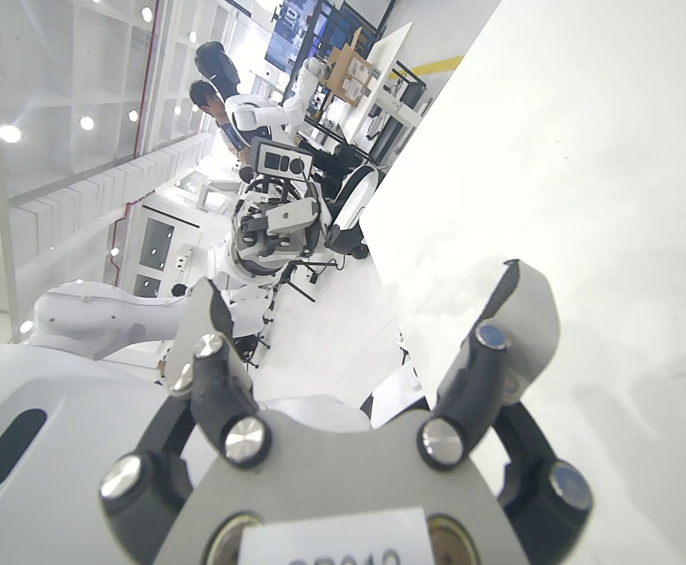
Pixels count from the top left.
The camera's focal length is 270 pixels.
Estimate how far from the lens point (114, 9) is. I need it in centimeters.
The camera is 297.2cm from point (114, 9).
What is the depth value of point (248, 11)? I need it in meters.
Estimated at 3.887m.
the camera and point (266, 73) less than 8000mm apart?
yep
